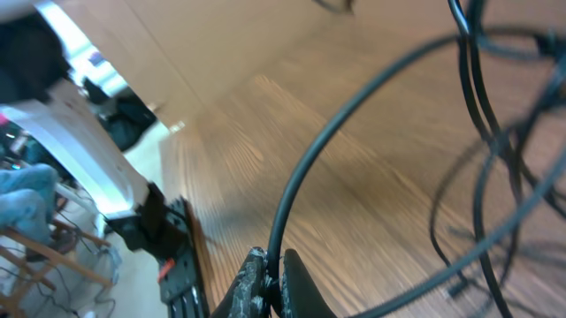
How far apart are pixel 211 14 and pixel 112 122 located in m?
3.315

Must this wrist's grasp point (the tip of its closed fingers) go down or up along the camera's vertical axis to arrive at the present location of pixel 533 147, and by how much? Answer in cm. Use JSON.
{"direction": "up", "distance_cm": 4.8}

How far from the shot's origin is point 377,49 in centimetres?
76.9

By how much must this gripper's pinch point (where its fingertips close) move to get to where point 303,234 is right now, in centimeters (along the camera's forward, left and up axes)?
(36.2, -3.7, -8.7)

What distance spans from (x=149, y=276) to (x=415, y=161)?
2.004 meters

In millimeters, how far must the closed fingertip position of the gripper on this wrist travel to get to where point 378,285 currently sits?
312

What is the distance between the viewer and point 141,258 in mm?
2102

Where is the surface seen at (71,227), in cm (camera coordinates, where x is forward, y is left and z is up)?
(213.1, 156.7, -52.3)

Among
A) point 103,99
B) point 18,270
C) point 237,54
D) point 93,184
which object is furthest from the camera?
point 103,99

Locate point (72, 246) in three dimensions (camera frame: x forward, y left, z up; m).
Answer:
(2.024, 1.482, -0.629)

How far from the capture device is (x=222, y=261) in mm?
492

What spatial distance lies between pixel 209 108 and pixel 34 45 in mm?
709

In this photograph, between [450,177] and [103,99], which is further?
[103,99]

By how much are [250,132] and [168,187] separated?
0.844ft

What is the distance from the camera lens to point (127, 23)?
0.831 m

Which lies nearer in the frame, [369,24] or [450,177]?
[450,177]

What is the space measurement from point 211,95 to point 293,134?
18.62 inches

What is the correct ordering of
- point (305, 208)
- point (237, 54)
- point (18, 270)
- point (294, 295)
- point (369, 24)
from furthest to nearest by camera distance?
1. point (18, 270)
2. point (237, 54)
3. point (369, 24)
4. point (305, 208)
5. point (294, 295)

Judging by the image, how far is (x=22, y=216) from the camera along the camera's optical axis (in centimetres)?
170.3

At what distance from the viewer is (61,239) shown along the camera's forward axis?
2013 mm

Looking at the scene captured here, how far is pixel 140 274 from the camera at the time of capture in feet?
6.518

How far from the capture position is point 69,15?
0.787 metres

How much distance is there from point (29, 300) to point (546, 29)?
9.993ft

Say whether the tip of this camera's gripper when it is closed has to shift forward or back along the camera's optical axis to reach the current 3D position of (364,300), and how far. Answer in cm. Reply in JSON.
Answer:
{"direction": "forward", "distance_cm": 25.4}

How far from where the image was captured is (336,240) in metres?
0.423

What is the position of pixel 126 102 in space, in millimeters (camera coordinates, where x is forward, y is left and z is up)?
(3558, 1923, 683)

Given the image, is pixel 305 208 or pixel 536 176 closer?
pixel 536 176
